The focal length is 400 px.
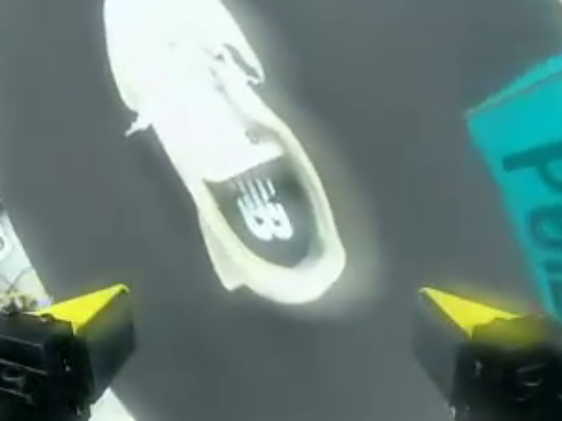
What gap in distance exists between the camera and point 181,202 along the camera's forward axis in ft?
1.018

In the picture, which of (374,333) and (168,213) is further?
(374,333)

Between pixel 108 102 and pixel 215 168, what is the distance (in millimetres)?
144

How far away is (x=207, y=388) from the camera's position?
309 millimetres

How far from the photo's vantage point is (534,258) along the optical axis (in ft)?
1.165

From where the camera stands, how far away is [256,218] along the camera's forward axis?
28.1cm

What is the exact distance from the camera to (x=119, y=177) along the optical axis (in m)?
0.302

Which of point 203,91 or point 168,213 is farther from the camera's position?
point 168,213

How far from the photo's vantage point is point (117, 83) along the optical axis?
0.985 ft

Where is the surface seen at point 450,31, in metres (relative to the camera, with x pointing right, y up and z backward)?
(0.184, 0.186, -0.366)

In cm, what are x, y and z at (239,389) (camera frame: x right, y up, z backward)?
(-3.4, -15.4, -31.4)

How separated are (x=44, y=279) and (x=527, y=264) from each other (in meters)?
0.469

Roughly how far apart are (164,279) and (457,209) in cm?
27.2

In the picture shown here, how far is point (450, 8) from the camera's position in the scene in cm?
36.8

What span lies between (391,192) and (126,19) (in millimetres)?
261

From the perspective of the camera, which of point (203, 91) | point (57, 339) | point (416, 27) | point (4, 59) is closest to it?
point (57, 339)

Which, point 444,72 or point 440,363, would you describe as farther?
point 444,72

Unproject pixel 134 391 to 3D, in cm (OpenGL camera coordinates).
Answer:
(-12.2, -15.9, -29.8)

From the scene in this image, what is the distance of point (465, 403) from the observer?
69 mm

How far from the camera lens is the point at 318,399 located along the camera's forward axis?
0.326m

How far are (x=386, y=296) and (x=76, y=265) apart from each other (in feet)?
0.867

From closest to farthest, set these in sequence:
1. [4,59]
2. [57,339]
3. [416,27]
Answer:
[57,339], [4,59], [416,27]

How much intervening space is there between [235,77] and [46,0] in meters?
0.232
